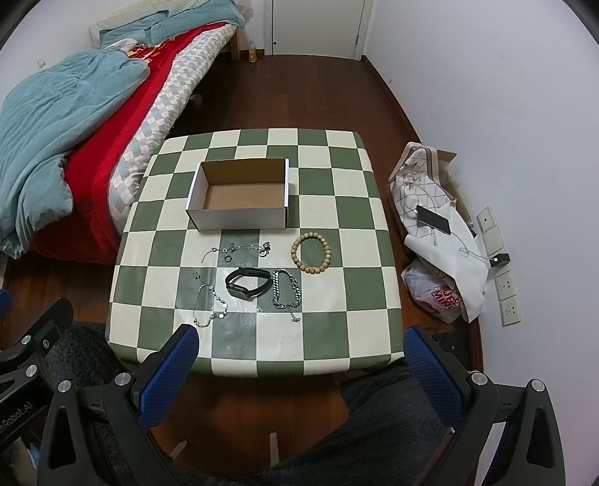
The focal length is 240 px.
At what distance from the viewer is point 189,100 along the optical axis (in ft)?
4.58

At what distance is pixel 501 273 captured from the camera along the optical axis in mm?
651

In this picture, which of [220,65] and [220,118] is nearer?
[220,118]

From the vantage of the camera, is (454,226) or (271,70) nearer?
(454,226)

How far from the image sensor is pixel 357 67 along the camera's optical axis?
183.7 centimetres

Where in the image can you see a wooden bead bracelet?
(311, 252)

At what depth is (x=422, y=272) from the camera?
2.647 ft

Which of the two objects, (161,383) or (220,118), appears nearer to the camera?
(161,383)

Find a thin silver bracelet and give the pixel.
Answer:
[208, 306]

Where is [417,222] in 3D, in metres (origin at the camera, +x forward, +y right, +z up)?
(0.812, 0.428, 0.077)

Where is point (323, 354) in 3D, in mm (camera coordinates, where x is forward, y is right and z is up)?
(370, 39, -183)

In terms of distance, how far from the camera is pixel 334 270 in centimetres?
43.9

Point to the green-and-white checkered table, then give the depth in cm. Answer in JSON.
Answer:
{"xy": [335, 343], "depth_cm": 38.0}

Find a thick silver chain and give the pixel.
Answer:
(285, 289)

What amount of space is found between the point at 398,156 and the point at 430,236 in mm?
684

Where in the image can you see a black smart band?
[247, 286]

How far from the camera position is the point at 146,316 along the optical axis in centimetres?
37.6

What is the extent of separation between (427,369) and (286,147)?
0.58m

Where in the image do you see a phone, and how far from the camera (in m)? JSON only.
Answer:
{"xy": [433, 220], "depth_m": 0.800}

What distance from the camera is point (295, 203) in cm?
50.0

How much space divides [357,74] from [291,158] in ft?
6.04

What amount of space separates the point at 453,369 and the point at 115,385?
0.12 metres

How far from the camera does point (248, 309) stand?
0.40 metres
